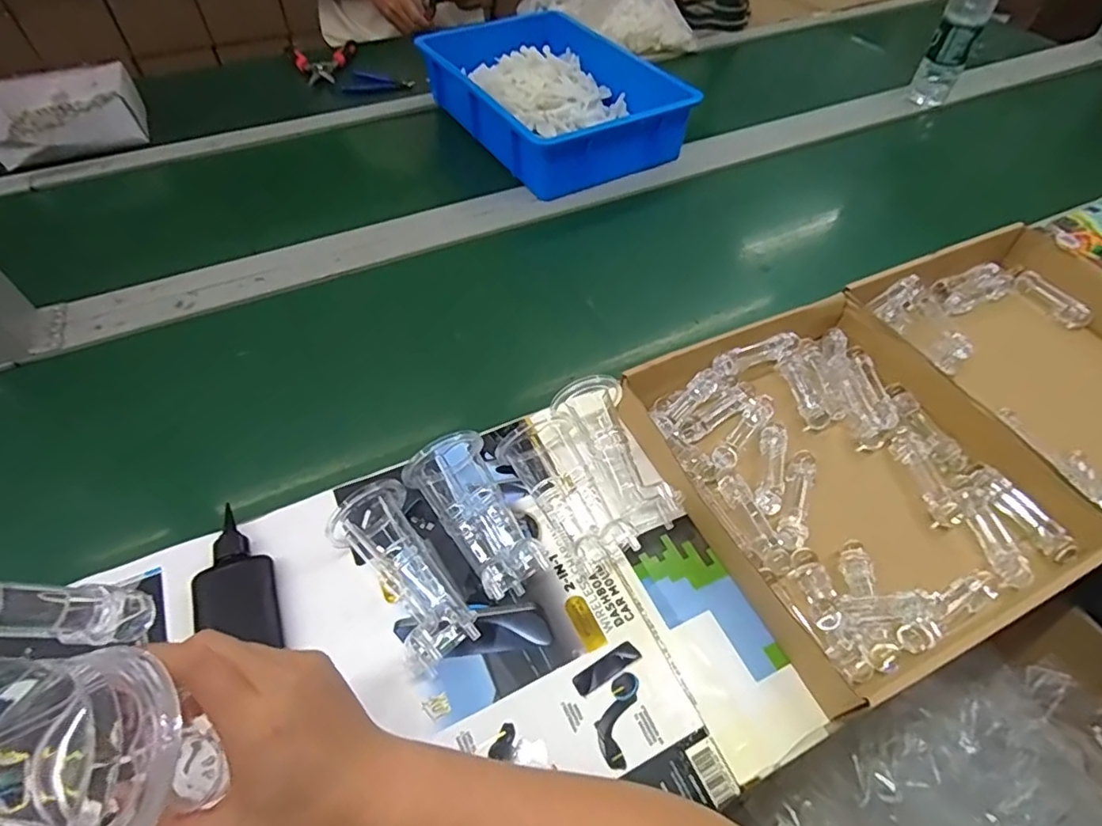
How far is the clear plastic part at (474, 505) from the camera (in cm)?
46.4
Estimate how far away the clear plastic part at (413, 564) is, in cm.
42.9
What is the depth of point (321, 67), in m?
1.077
